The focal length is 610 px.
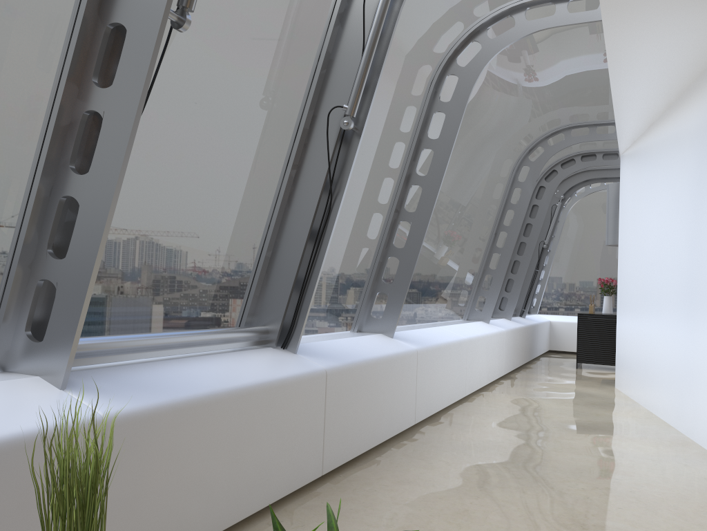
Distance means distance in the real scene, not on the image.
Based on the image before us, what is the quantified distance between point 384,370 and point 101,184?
2546mm

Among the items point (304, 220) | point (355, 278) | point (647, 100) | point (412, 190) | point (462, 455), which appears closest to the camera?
point (304, 220)

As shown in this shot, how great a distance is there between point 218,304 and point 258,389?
0.64 meters

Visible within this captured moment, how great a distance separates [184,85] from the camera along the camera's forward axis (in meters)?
2.53

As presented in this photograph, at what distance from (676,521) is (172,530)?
2393 mm

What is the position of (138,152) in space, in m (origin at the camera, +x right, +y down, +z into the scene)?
(-0.85, -0.45, 2.43)

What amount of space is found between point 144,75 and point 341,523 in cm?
207

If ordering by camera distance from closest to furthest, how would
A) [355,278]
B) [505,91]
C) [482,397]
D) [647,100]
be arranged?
[355,278]
[647,100]
[505,91]
[482,397]

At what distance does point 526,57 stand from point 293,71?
10.2 ft

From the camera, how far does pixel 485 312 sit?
26.3ft

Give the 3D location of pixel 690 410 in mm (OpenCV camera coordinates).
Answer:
(2693, 1155, 4888)

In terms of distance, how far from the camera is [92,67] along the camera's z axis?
2.05 meters

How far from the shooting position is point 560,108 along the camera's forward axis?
23.0 feet

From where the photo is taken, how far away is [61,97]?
2024 millimetres

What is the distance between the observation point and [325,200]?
11.2ft

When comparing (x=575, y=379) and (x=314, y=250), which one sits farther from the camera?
(x=575, y=379)

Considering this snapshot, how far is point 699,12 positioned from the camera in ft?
12.7

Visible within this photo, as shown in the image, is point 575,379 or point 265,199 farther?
point 575,379

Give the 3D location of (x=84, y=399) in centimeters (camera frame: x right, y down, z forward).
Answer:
(-89, 44, 202)

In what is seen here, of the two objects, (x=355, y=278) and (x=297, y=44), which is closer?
(x=297, y=44)

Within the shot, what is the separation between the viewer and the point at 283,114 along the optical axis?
10.5 feet

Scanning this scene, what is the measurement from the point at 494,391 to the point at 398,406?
2.82 meters

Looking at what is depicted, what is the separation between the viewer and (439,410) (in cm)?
531
